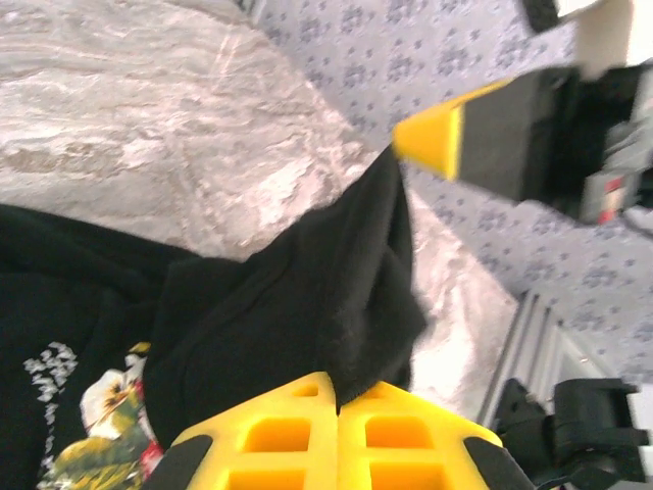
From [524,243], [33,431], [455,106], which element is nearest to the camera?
[455,106]

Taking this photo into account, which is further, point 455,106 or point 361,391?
point 455,106

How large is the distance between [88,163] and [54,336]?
0.189 meters

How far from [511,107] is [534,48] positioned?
1.516 feet

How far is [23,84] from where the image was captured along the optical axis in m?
0.388

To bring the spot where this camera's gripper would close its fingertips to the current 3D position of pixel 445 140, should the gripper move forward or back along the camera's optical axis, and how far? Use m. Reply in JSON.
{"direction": "forward", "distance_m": 0.095}

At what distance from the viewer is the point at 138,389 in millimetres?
262

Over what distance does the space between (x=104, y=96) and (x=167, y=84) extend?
8.4 cm

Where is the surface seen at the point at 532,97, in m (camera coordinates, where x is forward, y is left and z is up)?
(0.178, -0.090, 0.066)

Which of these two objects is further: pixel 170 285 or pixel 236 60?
pixel 236 60

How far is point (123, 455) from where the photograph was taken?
24.7 centimetres

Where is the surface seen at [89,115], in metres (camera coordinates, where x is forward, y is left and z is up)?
(0.407, 0.249, 0.133)

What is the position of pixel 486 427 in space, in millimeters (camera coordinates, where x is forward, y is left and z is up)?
(464, -181, -212)

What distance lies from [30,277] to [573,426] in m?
0.468

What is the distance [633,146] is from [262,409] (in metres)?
0.176

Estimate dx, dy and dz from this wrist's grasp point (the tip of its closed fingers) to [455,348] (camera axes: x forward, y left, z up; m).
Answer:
(0.415, -0.157, -0.096)

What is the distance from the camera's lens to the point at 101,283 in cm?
28.9

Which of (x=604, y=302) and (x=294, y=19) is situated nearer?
(x=604, y=302)

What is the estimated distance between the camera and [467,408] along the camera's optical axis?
1.523 ft

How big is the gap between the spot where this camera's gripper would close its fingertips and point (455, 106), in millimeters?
147

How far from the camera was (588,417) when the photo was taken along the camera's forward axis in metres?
0.364

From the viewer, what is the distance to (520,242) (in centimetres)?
66.8

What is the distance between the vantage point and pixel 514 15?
53.9cm

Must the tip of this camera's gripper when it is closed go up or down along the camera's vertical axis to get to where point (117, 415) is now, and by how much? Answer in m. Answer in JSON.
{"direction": "down", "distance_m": 0.074}

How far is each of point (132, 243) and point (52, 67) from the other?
228mm

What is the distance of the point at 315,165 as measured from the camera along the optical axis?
558 mm

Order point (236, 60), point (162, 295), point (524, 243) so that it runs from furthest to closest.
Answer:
point (524, 243) > point (236, 60) > point (162, 295)
